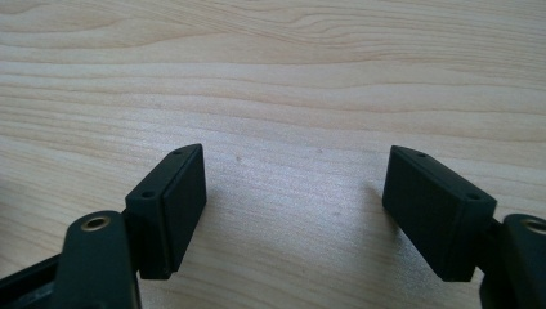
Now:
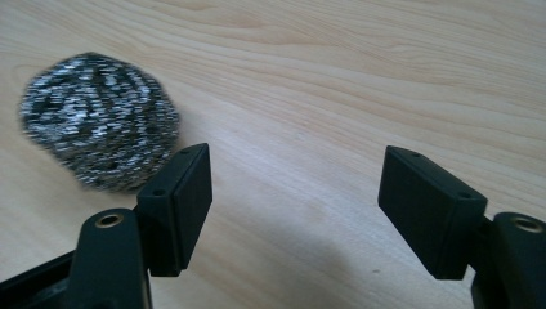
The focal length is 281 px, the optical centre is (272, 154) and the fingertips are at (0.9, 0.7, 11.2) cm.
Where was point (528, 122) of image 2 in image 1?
[476, 92]
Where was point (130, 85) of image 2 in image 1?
out of view
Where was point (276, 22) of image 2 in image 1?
[136, 13]
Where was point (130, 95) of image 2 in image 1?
out of view
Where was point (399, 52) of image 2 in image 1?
[307, 25]
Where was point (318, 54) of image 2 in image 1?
[200, 49]
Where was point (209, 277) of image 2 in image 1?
out of view
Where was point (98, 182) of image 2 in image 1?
out of view
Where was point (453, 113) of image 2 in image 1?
[388, 99]
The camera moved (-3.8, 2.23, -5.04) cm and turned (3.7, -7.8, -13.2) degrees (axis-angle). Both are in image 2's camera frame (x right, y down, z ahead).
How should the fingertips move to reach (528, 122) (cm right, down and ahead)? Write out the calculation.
In image 1: (476, 92)
Lens distortion: small
Corrected for the turn = (476, 92) rotated by (-3.7, 7.8, 13.2) degrees = (547, 162)
Disparity in y = 162 - 122 = 40 px
Pixels from centre = 162 - 154 = 8 px
Depth = (focal length * move down - pixels from centre * move ahead) / disparity = (281 * 2.23 - 8 * (-5.04)) / 40 = (626.63 - (-40.32)) / 40 = 666.95 / 40 = 16.7 cm
Right of the camera ~ 15.4 cm
Down from the camera ~ -1.9 cm
Offset = (right, down, depth) - fingertips = (15.4, -1.9, 16.7) - (0.9, 0.7, 11.2) = (14.5, -2.6, 5.5) cm
Between the fingers? no
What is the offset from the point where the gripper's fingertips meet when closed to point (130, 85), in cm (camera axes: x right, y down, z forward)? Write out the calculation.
In image 1: out of view, so can't triangulate
Estimated depth ~ 12.3 cm
Right of the camera = (x - centre x) * depth / focal length = (130 - 272) * 12.3 / 281 = -6.2 cm
Down from the camera = (y - centre y) * depth / focal length = (85 - 154) * 12.3 / 281 = -3.0 cm
Offset = (right, down, depth) - fingertips = (-6.2, -3.0, 12.3) - (0.9, 0.7, 11.2) = (-7.1, -3.7, 1.1) cm
Between the fingers? no
